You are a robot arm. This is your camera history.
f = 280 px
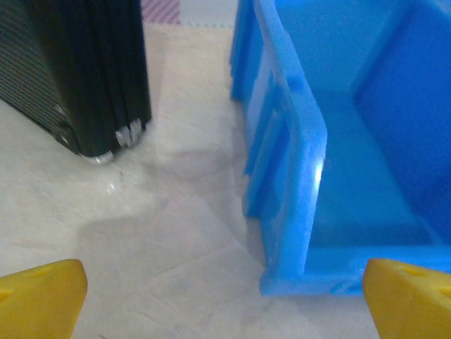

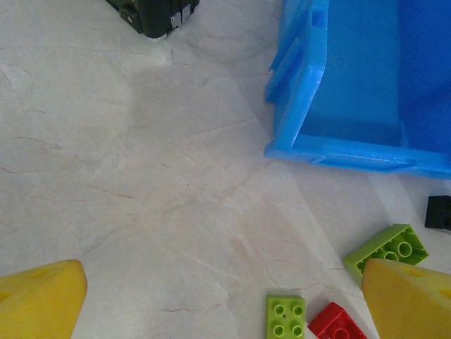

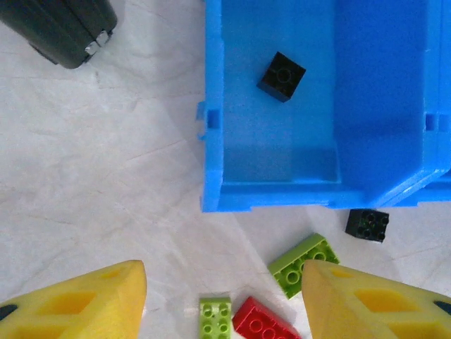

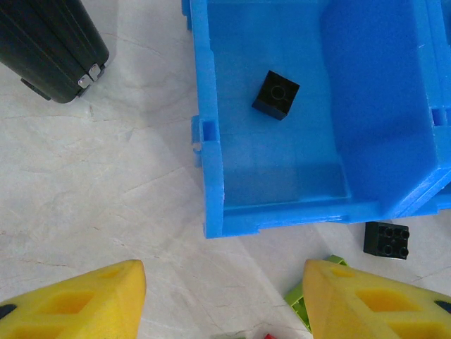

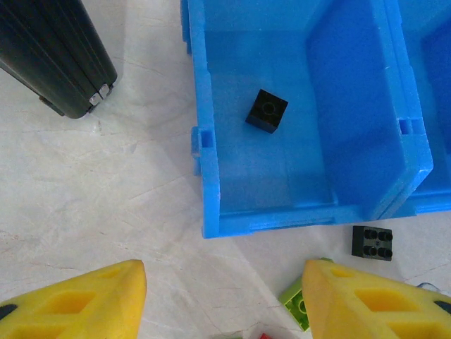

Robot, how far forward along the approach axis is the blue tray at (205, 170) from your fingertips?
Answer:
Approximately 9.0 centimetres.
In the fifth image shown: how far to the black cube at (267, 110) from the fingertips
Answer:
Approximately 21.6 centimetres.
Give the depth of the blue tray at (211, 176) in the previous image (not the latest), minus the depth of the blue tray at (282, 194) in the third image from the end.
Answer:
-7.7 centimetres.
